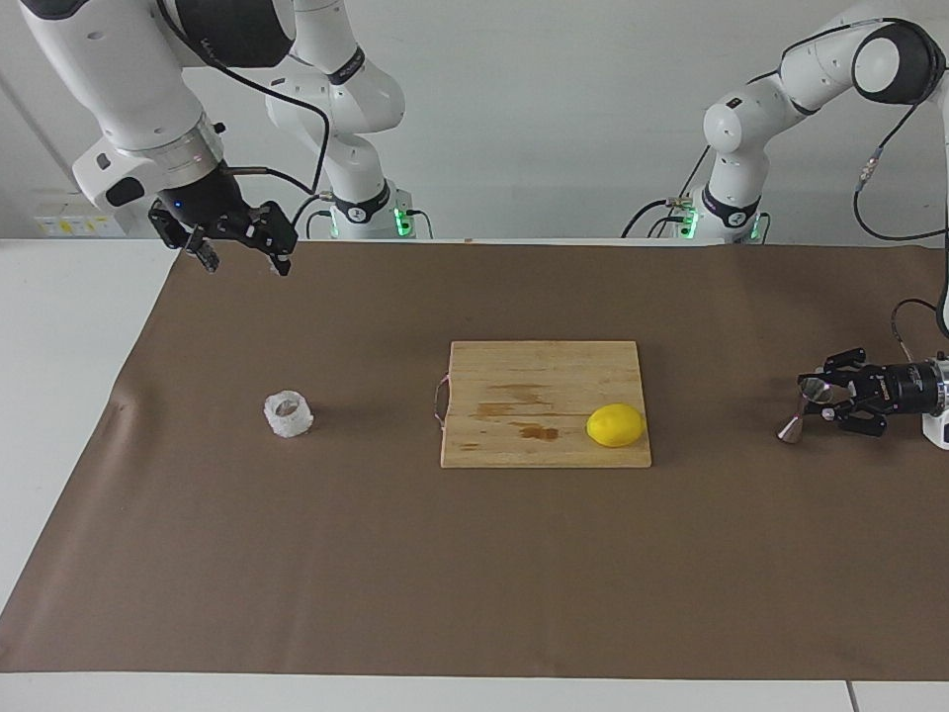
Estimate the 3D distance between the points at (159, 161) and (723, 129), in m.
0.911
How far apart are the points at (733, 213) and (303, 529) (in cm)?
103.0
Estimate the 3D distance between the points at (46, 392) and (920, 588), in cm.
140.1
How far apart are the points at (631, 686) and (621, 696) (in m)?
0.017
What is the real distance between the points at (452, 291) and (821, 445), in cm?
70.6
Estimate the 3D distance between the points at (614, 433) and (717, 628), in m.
0.298
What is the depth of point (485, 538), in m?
0.887
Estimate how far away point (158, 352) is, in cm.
107.4
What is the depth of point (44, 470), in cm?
94.1
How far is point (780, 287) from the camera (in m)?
1.176
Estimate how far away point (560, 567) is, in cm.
86.6
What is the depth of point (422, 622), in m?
0.821
